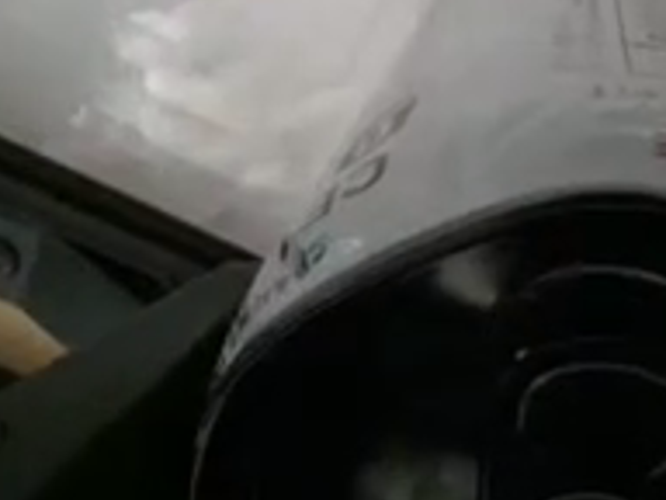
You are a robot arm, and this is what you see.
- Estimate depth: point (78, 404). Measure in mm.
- The depth is 78 mm.
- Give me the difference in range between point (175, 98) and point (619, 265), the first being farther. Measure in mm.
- Around 165 mm deeper.
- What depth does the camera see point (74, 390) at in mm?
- 81 mm from the camera.
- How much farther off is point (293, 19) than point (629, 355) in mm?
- Estimated 152 mm.
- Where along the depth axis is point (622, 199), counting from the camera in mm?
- I'd say 74 mm.
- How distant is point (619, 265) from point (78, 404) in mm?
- Best guess: 37 mm.
